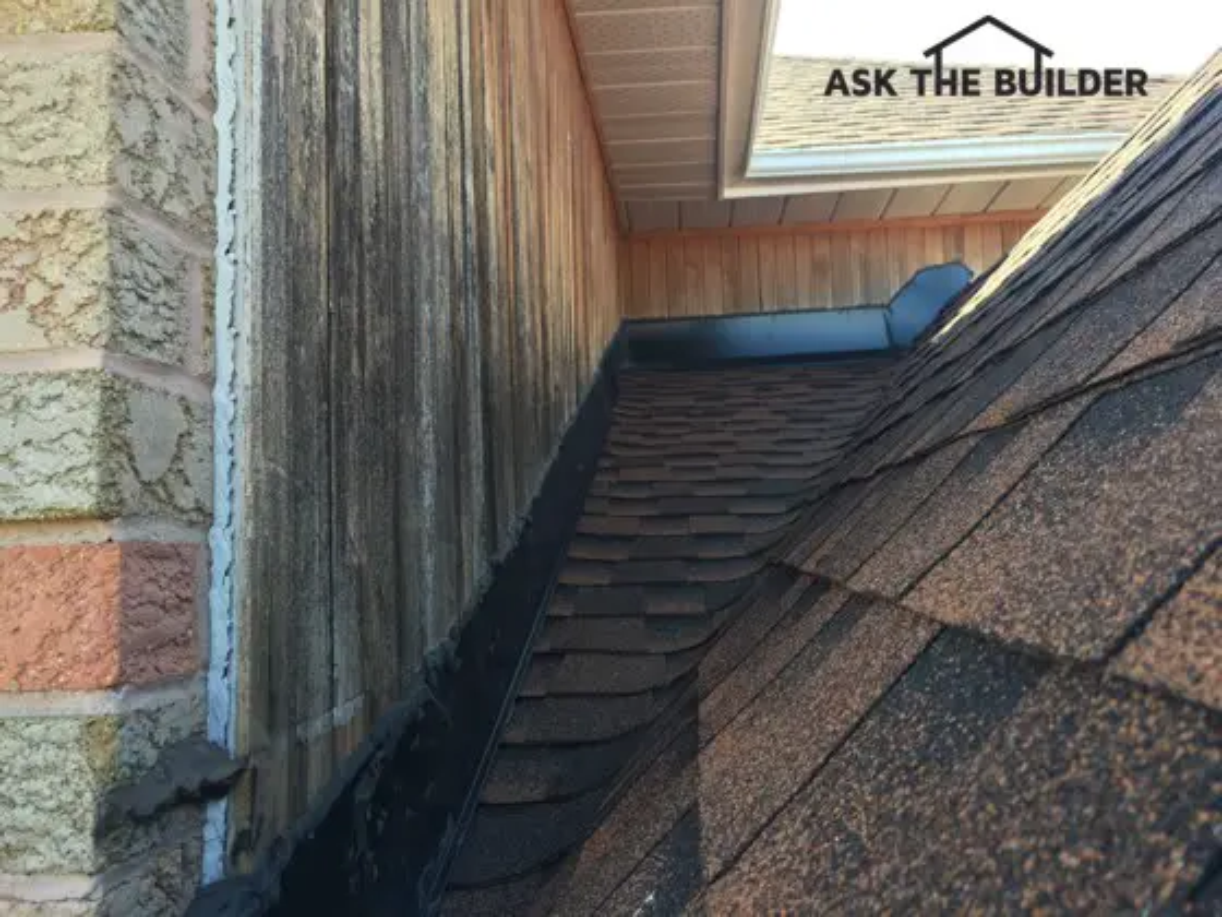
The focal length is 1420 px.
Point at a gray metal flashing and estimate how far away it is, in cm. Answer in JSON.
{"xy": [799, 328], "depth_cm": 409.2}
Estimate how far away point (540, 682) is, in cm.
264.4
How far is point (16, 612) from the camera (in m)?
1.89
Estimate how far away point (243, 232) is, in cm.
198.1
